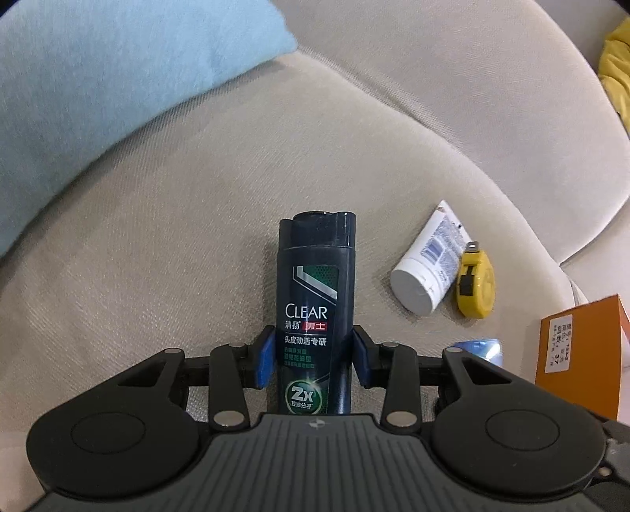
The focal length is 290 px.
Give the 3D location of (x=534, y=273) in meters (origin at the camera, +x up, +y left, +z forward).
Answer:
(-0.017, -0.296, 0.332)

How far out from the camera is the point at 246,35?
17.5 cm

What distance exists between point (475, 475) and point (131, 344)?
0.17m

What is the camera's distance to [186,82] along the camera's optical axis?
0.520 feet

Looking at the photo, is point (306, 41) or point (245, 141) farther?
point (306, 41)

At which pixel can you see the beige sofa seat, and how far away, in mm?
(177, 236), 167 mm

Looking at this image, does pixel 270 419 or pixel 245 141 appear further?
pixel 245 141

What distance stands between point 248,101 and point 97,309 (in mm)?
203

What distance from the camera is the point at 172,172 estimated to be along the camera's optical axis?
0.18 meters

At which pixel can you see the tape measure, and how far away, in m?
[475,285], 0.217 m

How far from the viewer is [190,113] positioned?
197mm

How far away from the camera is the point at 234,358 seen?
0.09 metres

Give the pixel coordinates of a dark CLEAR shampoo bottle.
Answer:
(315, 291)

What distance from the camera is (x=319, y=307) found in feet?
0.43

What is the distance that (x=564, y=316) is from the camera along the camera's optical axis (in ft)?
0.85

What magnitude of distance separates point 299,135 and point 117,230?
163 mm

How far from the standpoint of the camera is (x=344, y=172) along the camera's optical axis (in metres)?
0.24

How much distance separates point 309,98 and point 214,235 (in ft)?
0.57

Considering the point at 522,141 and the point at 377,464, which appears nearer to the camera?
the point at 377,464

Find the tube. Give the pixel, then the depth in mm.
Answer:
(428, 271), 204 mm

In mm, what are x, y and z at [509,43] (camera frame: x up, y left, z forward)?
(313, -268, 266)
